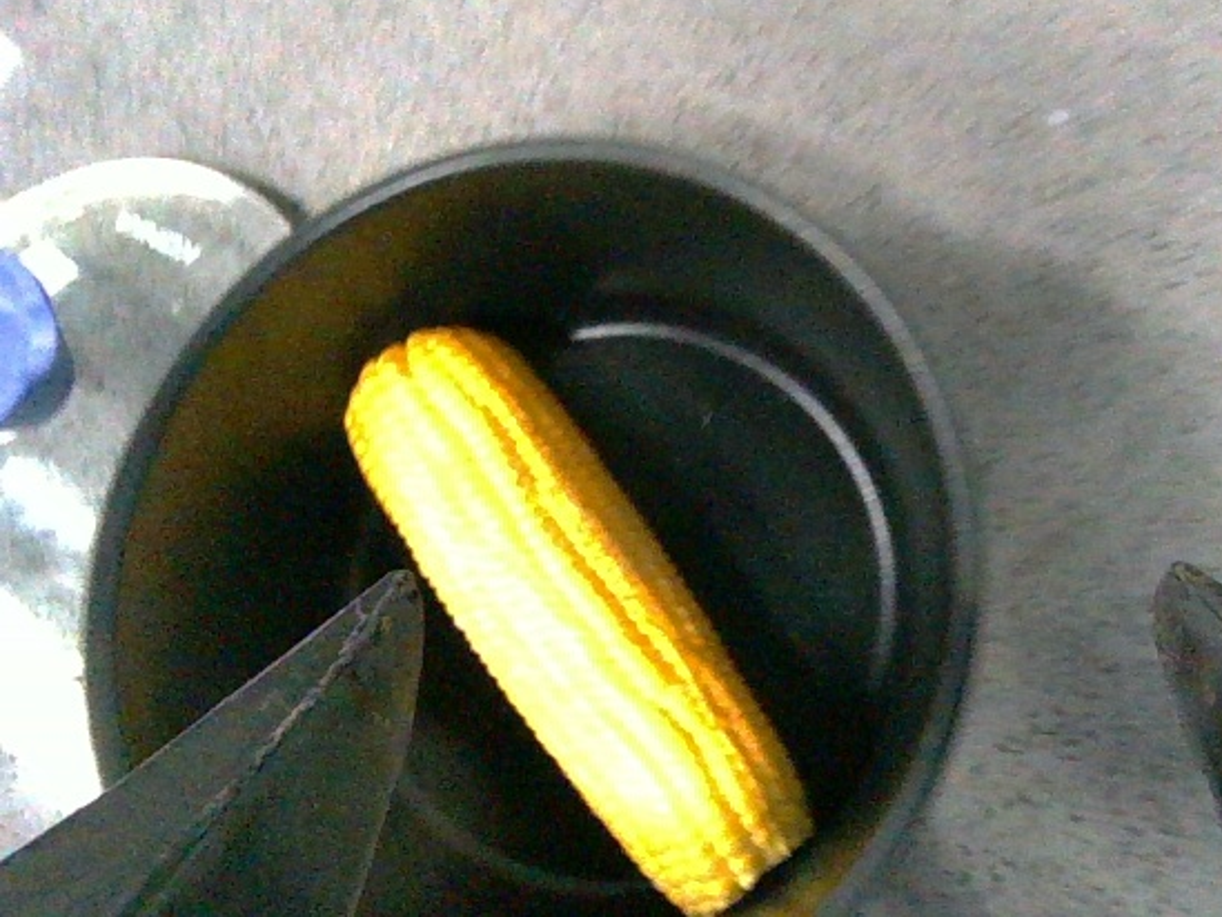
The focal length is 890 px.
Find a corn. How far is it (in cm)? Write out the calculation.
Pixel: (557, 582)
Edges: (394, 348), (759, 875)
Apparent span = sqrt((759 - 394)**2 + (875 - 348)**2) = 641 px
Physical span ~ 14.4 cm
Depth = focal length * physical span / apparent span = 890 * 14.4 / 641 = 20.0 cm
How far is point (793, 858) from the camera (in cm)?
18.2
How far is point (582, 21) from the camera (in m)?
0.299
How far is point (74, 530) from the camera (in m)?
0.265
